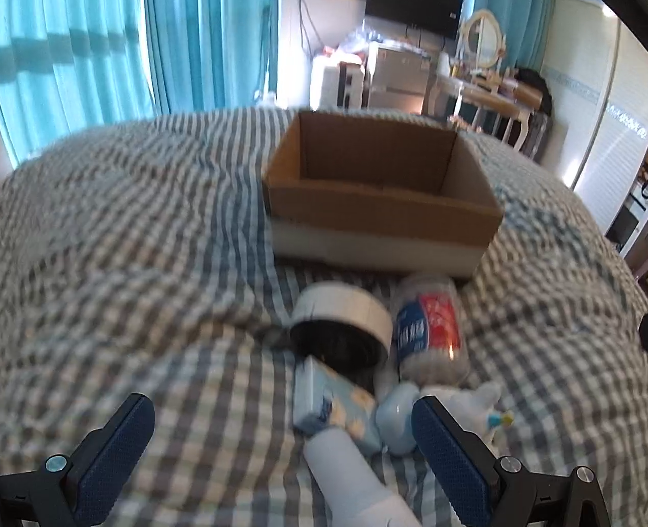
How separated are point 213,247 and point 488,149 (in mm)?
698

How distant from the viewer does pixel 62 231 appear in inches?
9.73

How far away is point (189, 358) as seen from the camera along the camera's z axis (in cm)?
19.1

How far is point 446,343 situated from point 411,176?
0.924 ft

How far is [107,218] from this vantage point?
267mm

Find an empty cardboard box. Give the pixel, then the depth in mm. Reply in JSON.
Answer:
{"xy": [376, 199], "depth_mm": 256}

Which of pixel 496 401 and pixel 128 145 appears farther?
pixel 128 145

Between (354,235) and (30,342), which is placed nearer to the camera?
(30,342)

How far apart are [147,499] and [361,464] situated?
0.12 meters

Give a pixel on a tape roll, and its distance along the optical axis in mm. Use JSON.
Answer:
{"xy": [340, 324], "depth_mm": 218}

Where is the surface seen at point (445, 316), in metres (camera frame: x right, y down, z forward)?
(0.101, 0.040, 0.242)

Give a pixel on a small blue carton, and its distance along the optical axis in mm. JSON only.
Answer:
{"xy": [330, 408], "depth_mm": 186}

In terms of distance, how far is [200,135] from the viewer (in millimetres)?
561

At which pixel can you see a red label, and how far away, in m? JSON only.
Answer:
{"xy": [443, 323], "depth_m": 0.236}

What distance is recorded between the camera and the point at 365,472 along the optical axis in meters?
0.15

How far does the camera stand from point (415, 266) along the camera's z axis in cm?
30.6

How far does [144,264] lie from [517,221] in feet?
1.59

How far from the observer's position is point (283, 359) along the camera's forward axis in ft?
0.78

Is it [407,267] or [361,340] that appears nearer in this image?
[361,340]

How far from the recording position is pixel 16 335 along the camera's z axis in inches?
5.99

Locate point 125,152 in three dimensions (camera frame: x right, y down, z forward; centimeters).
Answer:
(-30.2, -18.8, 40.3)
